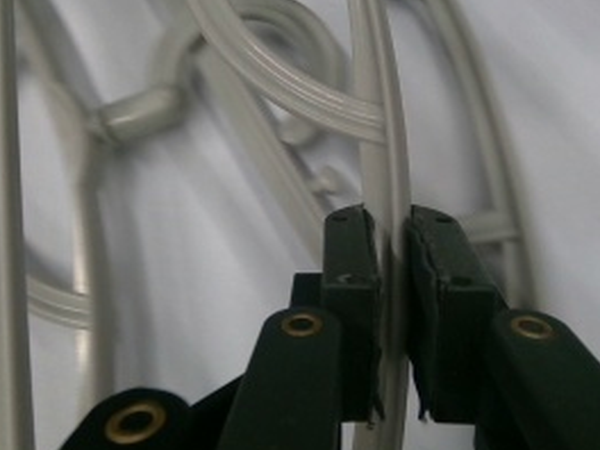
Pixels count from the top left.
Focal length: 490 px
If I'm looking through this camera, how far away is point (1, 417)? 92 millimeters
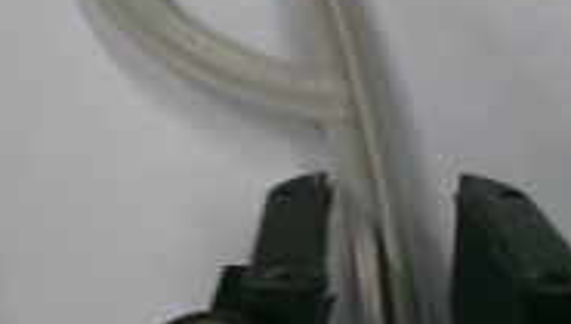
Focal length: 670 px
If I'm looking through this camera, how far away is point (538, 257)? 75 millimeters
